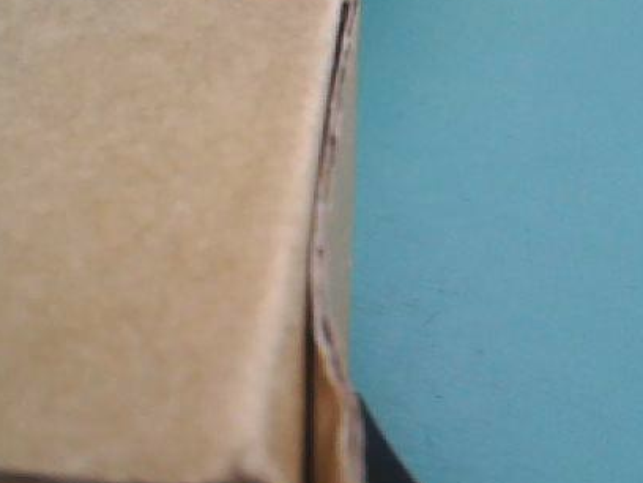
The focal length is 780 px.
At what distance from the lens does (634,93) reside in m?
0.33

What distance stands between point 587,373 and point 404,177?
0.10 meters

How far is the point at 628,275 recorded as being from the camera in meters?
0.30

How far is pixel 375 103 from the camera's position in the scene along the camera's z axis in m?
0.33

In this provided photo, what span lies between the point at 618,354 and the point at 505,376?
4.2 centimetres

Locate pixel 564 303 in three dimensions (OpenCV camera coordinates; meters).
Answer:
(0.092, 0.024, 0.300)

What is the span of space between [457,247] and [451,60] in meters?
0.09

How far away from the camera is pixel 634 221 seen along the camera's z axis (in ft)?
1.02

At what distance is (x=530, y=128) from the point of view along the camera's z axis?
12.80 inches

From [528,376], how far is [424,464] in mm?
51

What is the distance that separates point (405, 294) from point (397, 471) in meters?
0.21

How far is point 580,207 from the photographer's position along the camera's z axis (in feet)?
1.03

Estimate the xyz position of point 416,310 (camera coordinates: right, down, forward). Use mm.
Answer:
(37, 26, 301)

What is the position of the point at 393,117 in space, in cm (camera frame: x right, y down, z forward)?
(3.0, -5.2, 33.0)

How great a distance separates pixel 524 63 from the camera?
13.20 inches

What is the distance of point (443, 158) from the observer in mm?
322

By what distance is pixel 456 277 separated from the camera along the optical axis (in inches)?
12.01

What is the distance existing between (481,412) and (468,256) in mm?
60
